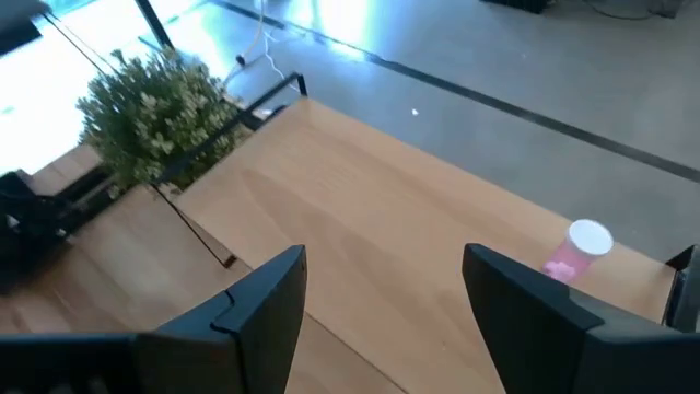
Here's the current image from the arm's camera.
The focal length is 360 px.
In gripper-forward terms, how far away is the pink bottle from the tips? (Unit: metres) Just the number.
0.107
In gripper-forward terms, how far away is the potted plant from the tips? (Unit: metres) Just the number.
0.303
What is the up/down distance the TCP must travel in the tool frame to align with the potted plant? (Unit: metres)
up 0.014
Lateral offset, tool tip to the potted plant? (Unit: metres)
left 0.232
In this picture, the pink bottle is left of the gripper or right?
right
